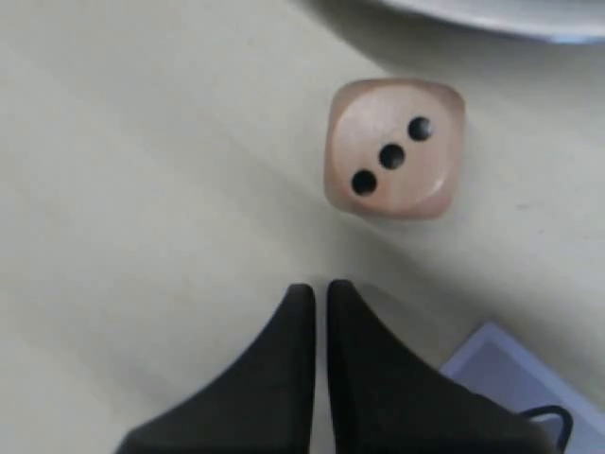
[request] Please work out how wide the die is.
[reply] ~2.9 centimetres
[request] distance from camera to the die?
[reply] ~10.2 centimetres
